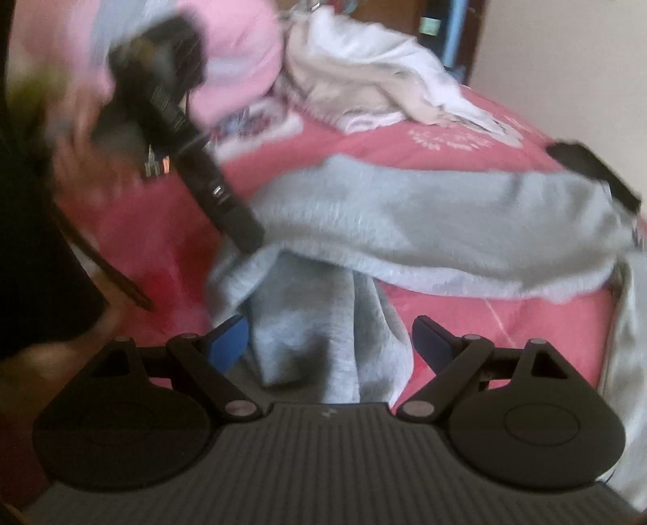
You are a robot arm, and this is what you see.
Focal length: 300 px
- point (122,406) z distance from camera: 4.9 centimetres
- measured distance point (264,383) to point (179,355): 12.1 centimetres
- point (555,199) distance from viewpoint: 40.4 centimetres
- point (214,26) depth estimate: 31.2 centimetres
